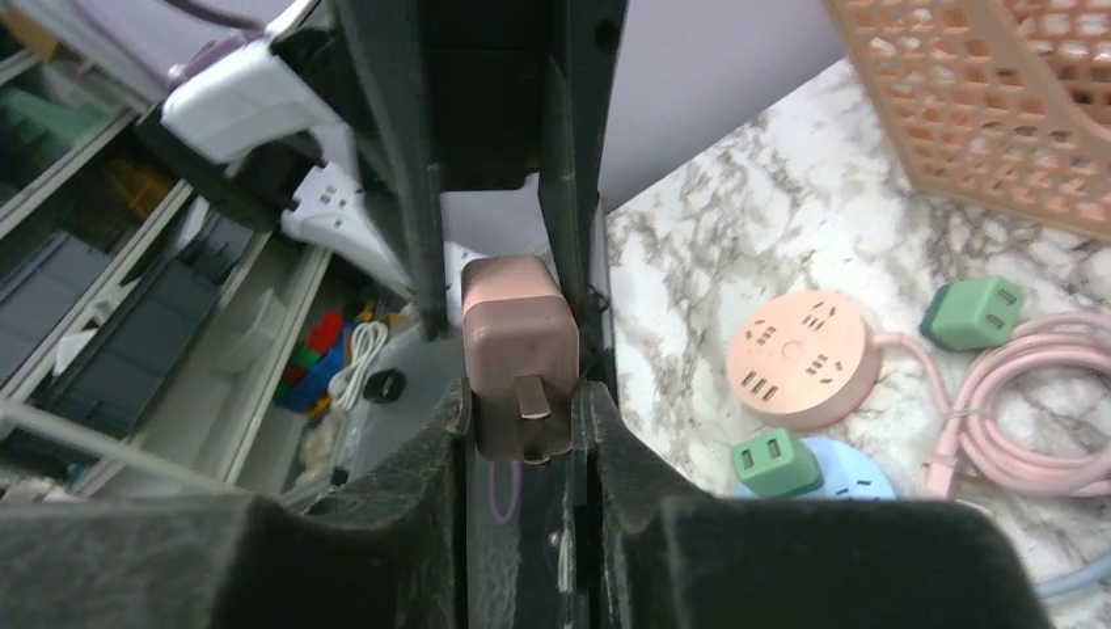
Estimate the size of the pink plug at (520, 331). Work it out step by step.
Actual size ≈ 5.6 cm
Edge pixels: (517, 255), (526, 462)
Apparent size = √((526 − 517)² + (462 − 255)²) = 207 px
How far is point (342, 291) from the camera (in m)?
2.883
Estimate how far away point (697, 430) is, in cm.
48.4
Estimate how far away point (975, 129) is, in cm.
35.9
